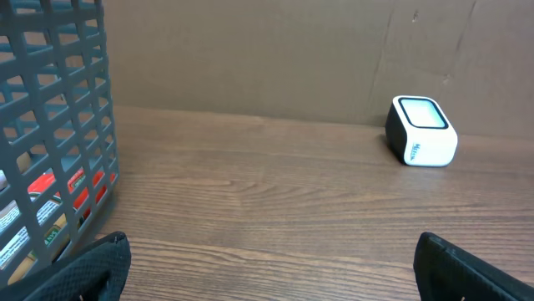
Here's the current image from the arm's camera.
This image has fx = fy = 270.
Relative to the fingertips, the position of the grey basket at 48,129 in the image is higher.
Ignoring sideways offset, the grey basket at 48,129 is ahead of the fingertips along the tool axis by 11.0 cm.
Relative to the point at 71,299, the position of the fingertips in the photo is higher.
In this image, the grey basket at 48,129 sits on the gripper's left.
